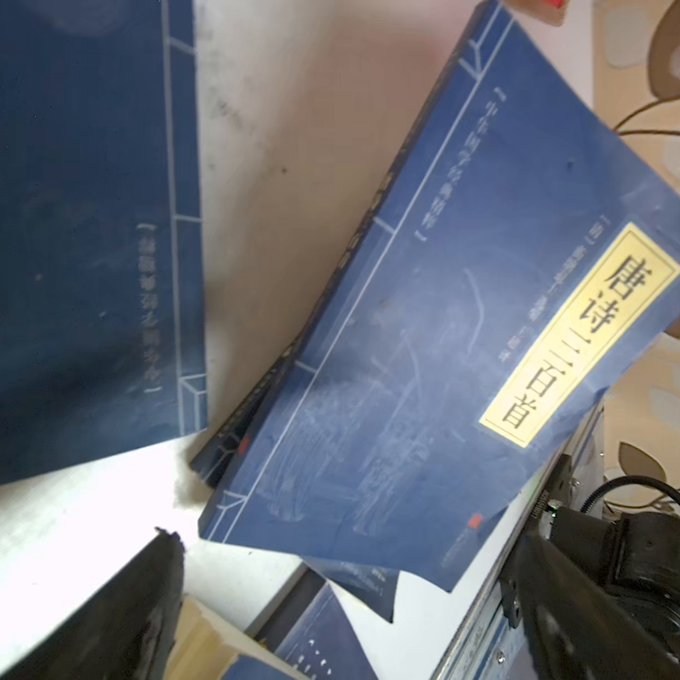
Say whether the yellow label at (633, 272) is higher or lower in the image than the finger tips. Higher.
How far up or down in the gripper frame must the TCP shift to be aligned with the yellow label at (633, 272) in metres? Up: 0.039 metres.
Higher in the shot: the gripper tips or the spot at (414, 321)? The spot at (414, 321).
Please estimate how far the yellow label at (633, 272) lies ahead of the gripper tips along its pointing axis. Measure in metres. About 0.091 metres.
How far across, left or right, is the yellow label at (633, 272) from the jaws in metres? Right: 0.118 metres.
